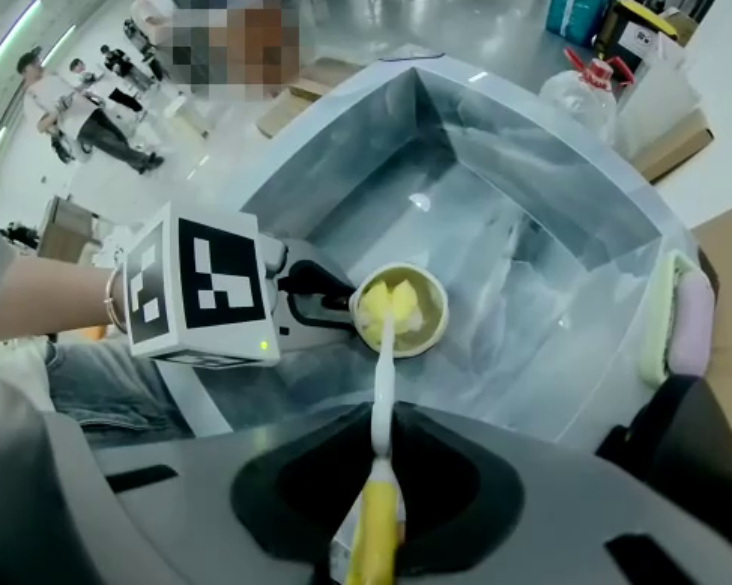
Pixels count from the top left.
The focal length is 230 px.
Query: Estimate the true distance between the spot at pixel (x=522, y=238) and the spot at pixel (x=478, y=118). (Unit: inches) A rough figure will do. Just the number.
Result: 7
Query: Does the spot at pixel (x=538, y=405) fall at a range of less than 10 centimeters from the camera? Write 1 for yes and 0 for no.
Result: 0
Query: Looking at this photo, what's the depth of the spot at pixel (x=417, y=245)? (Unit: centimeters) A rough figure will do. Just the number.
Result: 29
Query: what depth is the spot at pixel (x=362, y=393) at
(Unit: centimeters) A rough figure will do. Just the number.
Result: 27
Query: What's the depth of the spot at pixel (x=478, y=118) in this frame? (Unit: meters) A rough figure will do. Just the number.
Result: 0.21
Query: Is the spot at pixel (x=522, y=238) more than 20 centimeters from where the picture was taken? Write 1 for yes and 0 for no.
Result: 1
